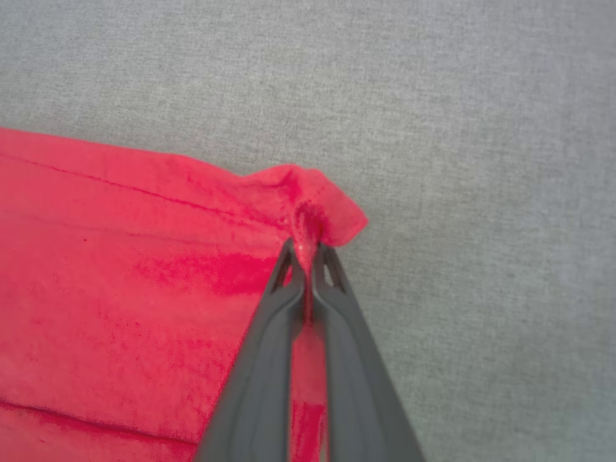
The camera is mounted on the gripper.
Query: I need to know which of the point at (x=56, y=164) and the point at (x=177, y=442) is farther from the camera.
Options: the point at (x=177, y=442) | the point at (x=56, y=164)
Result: the point at (x=56, y=164)
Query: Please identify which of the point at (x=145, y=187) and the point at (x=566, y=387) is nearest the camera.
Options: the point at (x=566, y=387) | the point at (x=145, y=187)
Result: the point at (x=566, y=387)
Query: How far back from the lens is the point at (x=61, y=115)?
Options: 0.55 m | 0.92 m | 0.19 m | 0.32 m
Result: 0.19 m
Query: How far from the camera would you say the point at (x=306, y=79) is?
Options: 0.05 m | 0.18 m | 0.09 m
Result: 0.18 m
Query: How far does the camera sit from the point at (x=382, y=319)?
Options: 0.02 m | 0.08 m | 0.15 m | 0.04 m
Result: 0.15 m
